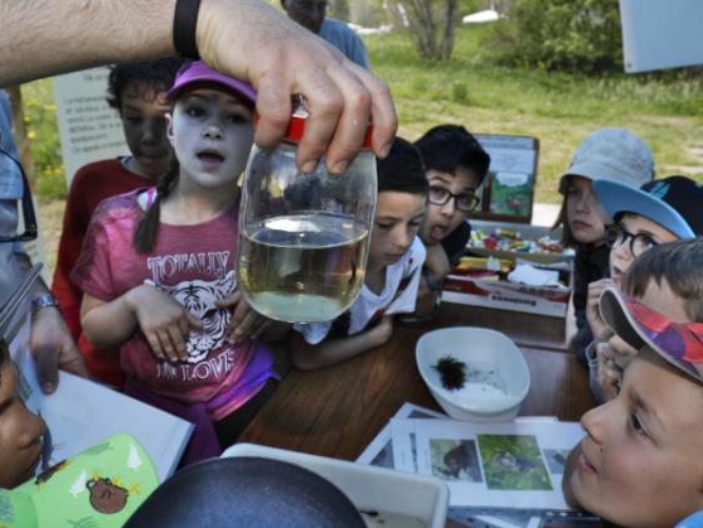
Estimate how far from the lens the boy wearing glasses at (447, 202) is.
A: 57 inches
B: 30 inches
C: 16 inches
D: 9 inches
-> A
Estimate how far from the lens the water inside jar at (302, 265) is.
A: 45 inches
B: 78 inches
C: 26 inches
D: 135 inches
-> C
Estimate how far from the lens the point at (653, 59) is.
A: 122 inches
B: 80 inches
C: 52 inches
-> B
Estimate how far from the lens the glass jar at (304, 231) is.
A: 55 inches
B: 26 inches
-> B
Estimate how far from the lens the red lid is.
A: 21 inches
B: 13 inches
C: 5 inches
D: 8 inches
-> A
